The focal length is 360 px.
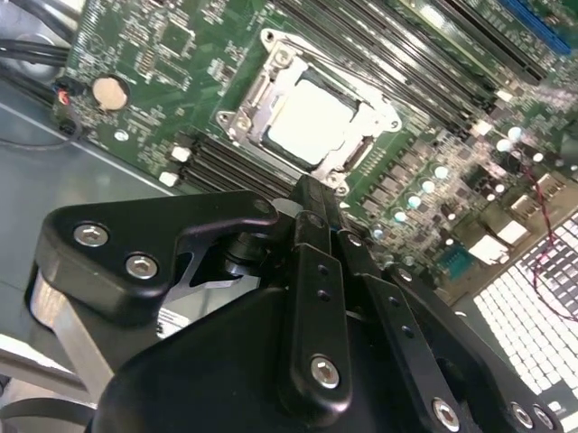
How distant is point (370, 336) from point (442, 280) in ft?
0.745

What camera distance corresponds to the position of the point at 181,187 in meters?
0.254

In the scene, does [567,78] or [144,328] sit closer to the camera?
[144,328]

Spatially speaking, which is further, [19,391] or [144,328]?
[19,391]

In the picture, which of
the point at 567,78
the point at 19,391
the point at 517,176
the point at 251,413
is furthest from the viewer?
the point at 19,391

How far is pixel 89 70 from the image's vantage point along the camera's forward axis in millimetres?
218

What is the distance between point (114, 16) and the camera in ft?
0.667

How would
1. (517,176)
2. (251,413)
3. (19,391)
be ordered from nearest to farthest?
(251,413) < (517,176) < (19,391)

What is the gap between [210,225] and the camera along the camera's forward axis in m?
0.093

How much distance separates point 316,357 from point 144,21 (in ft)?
0.705

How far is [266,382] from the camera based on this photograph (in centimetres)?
6.3

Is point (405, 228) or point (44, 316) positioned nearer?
point (44, 316)

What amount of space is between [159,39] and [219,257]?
0.164m

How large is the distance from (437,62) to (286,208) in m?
0.149

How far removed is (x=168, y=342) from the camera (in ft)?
0.209

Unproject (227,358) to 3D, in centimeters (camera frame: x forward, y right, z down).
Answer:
(6.5, -1.1, 2.6)

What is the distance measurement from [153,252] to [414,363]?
0.059 meters

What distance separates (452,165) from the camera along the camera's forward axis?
0.807ft

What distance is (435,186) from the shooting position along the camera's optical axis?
254 mm

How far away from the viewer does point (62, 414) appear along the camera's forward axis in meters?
0.264

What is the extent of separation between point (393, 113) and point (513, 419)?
0.188 m

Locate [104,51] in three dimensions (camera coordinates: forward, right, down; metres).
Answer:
(0.213, -0.110, -0.098)

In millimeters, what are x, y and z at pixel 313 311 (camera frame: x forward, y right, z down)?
(76, 6, 21)
